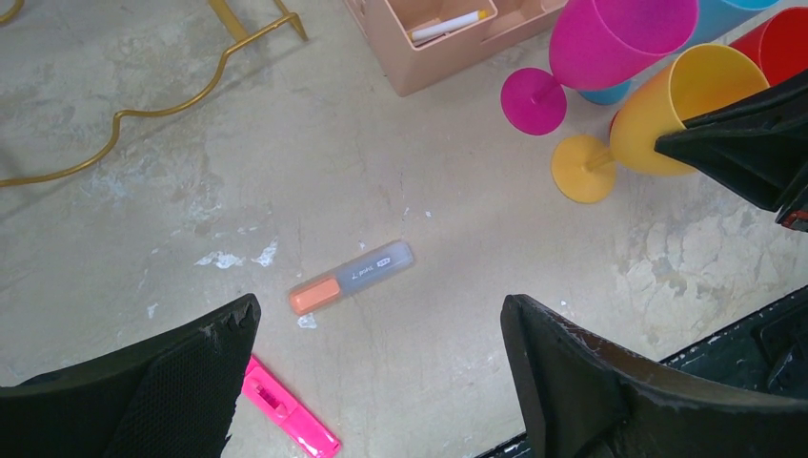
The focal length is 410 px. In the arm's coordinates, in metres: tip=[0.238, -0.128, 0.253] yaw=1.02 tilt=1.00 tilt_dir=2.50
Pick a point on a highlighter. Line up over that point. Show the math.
Highlighter: pixel (369, 269)
Where the gripper would land: (363, 299)
Gap right in the picture ≈ 0.004 m
Gap up in the picture ≈ 0.027 m
Picture right, in the arm's axes = (cos(yaw), sin(yaw)) = (cos(1.02), sin(1.02)) = (0.523, 0.852)
Picture up, in the arm's axes = (-sin(yaw), cos(yaw)) = (-0.852, 0.523)
Move = gap right × picture right + gap up × picture up = 0.004 × (0.523, 0.852) + 0.027 × (-0.852, 0.523) = (-0.021, 0.018) m
Target = tip + move = (0.238, -0.128) + (-0.021, 0.018) = (0.217, -0.110) m
Distance to move = √((-0.021)² + 0.018²) = 0.028 m
Lined up to begin with (within 0.02 m)? 0.028 ≥ 0.02, so no
